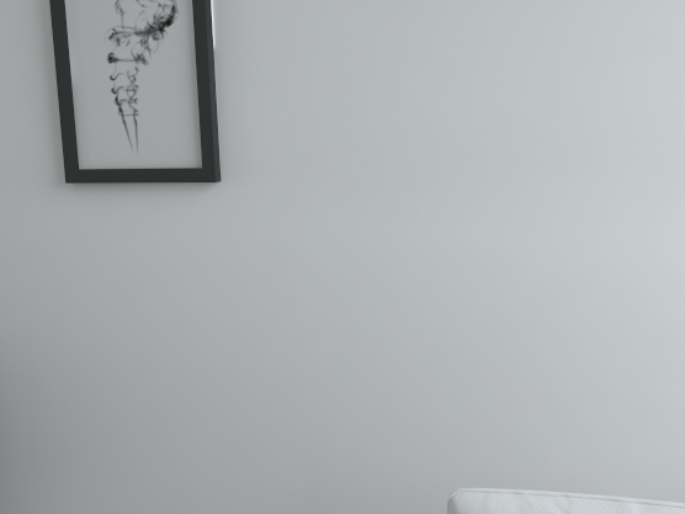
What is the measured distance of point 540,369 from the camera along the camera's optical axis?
4.16 ft

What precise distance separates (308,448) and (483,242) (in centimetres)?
36

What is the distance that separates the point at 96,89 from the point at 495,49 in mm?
528

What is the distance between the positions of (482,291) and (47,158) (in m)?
0.63

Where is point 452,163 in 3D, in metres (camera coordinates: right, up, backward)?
(0.13, 0.11, -1.27)

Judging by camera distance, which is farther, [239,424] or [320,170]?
[239,424]

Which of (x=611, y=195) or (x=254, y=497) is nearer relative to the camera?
(x=611, y=195)

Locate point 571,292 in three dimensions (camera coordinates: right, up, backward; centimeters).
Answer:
(26, -4, -124)

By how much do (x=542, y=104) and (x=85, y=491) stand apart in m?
0.85

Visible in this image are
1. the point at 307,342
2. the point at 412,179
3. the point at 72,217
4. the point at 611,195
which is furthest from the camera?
the point at 72,217

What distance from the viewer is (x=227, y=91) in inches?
54.1

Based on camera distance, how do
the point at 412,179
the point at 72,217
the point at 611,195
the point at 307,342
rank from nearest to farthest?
the point at 611,195 → the point at 412,179 → the point at 307,342 → the point at 72,217

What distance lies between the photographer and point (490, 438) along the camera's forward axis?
1.30m

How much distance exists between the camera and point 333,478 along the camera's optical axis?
1.39 m

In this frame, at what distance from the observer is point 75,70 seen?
144 centimetres

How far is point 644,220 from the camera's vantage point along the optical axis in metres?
1.20

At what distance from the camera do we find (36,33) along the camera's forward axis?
1.47 m

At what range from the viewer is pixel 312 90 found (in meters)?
1.33

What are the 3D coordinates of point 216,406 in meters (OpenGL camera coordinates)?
(-0.17, -0.20, -1.45)

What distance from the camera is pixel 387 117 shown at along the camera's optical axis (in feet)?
4.26

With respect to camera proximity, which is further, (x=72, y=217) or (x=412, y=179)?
(x=72, y=217)

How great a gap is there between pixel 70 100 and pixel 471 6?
0.55m

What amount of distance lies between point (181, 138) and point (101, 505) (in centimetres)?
55
